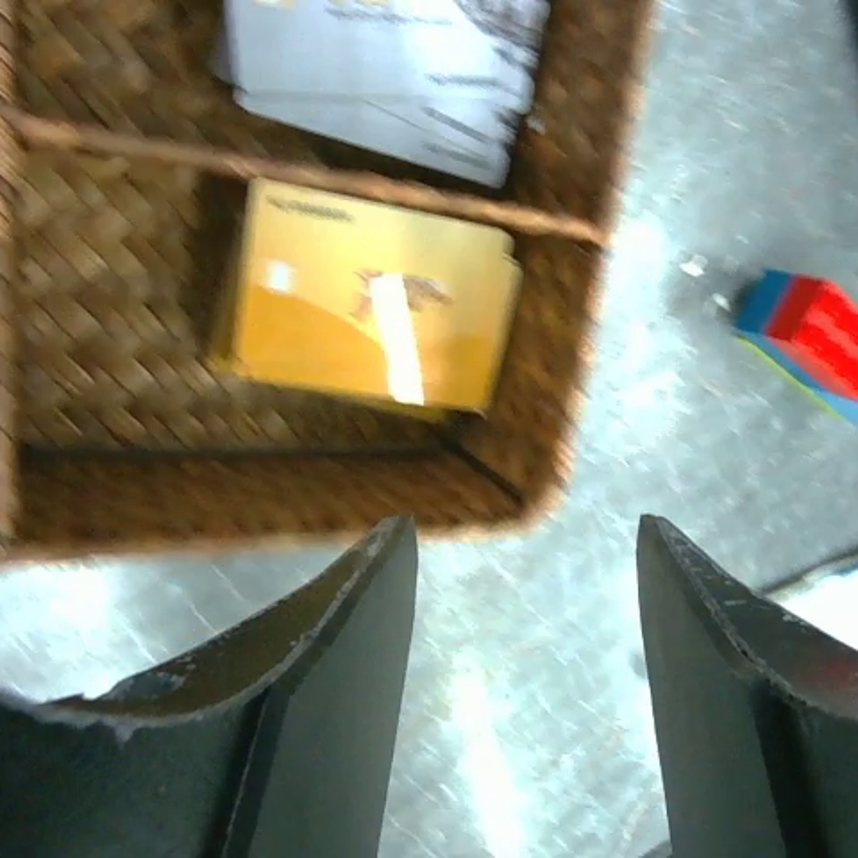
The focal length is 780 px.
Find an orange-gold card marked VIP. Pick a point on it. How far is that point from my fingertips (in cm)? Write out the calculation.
Where the fingertips would meet: pixel (525, 528), depth ≈ 14.9 cm
Orange-gold card marked VIP: pixel (374, 294), depth ≈ 24.9 cm
Ahead = object depth - fingertip depth = 24.9 - 14.9 = 10.0 cm
Right of the fingertips ≈ -5.0 cm
Down from the fingertips ≈ -6.3 cm
Distance = √(ahead² + right² + down²) = √(10.0² + (-5.0)² + (-6.3)²) = 12.8 cm
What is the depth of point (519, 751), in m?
0.388
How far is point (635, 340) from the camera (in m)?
0.347
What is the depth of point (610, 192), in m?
0.228
